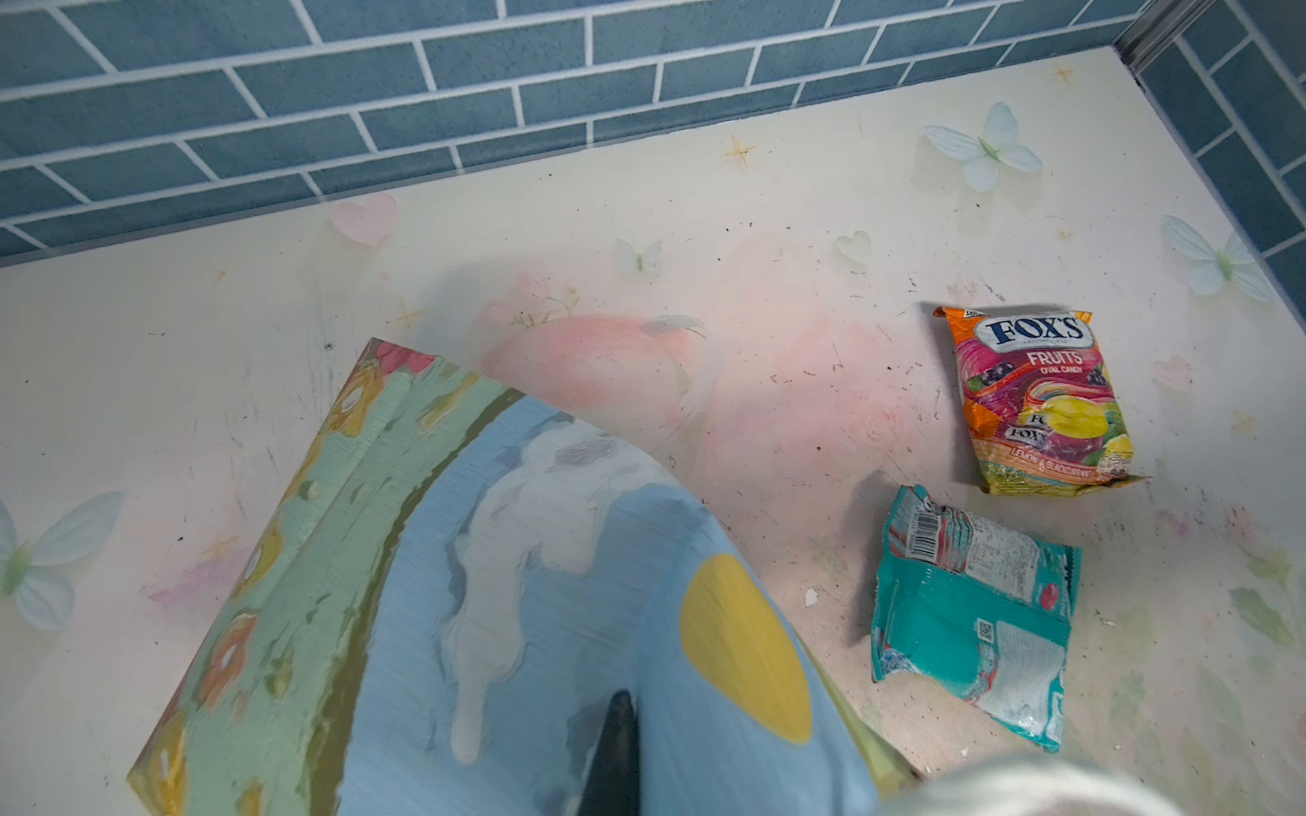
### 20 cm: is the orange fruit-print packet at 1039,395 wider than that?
No.

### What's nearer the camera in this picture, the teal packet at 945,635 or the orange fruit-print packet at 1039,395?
The teal packet.

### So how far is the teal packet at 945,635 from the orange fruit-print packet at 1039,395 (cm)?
About 19.0 cm.

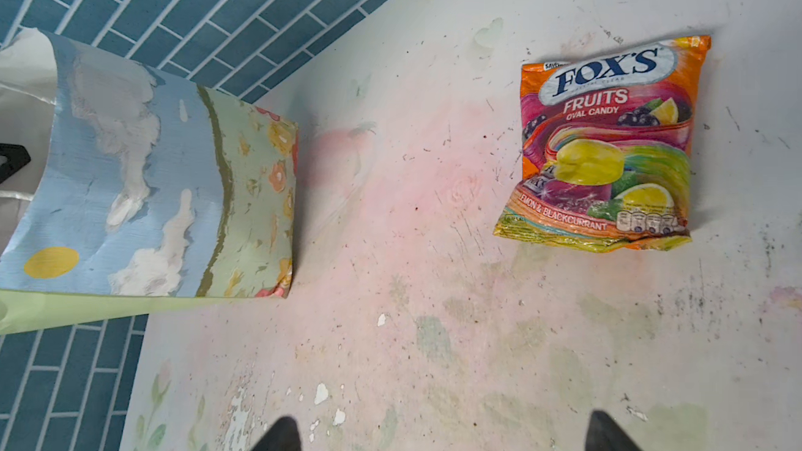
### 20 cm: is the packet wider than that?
No.

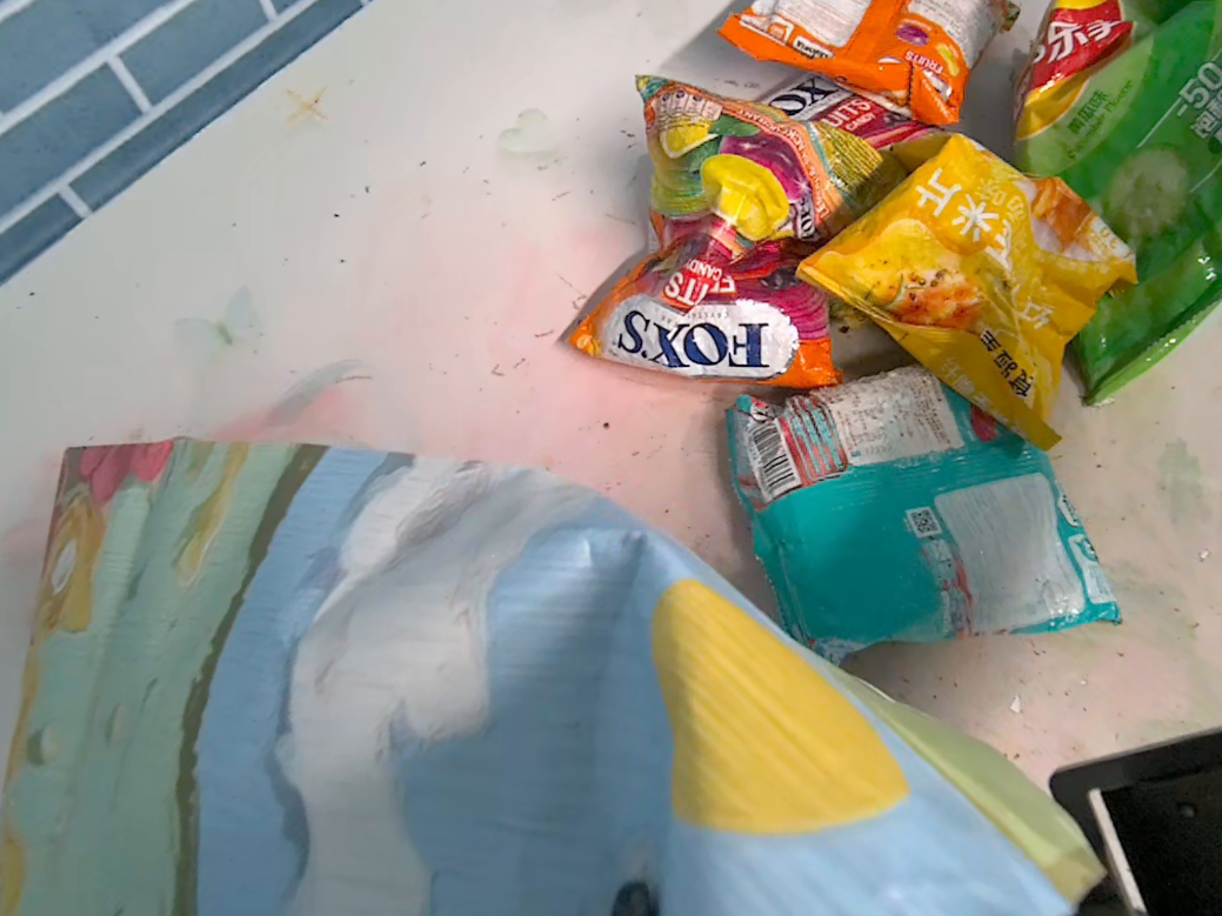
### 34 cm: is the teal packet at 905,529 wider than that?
No.

